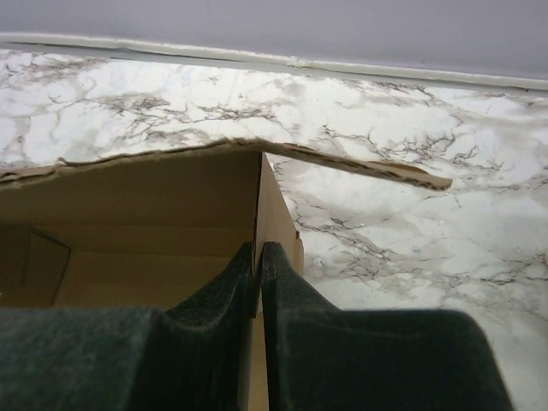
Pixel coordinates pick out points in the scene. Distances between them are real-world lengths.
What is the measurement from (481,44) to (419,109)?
10.3 centimetres

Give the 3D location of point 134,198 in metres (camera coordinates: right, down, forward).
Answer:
(-0.088, -0.006, 0.210)

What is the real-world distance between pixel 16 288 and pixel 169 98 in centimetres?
27.9

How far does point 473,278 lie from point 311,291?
29.0cm

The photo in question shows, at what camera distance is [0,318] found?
3.4 cm

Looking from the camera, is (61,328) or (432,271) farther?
(432,271)

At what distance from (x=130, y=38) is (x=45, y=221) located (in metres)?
0.35

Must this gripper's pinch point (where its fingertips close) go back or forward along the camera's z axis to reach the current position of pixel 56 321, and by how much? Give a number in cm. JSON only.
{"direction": "back", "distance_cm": 11.6}

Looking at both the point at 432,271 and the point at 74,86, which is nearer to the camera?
the point at 432,271

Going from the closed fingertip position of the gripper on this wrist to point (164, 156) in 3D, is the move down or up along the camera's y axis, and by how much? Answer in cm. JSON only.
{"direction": "up", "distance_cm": 4.2}

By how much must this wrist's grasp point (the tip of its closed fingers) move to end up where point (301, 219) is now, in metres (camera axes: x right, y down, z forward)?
(0.034, -0.005, 0.207)

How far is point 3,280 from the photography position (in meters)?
0.29

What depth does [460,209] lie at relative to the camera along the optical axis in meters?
0.34

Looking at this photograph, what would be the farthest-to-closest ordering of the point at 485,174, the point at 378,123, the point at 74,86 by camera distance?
the point at 74,86 → the point at 378,123 → the point at 485,174

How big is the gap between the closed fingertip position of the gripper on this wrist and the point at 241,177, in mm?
39

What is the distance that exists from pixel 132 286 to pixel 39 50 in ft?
1.41

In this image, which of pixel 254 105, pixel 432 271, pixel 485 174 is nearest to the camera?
pixel 432 271

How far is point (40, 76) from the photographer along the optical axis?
1.606 ft

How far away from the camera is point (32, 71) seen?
19.52 inches

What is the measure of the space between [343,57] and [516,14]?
0.625ft

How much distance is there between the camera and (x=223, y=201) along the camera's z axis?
19.8 cm

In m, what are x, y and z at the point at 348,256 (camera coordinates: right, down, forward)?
(0.072, 0.049, 0.335)

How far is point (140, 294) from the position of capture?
0.33 metres

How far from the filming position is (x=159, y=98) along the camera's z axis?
1.473 ft

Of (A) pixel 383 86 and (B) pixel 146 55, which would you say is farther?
(B) pixel 146 55

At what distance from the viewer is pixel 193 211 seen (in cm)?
22.0

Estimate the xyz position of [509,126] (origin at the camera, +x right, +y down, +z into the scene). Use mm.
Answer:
(266, -92, 380)
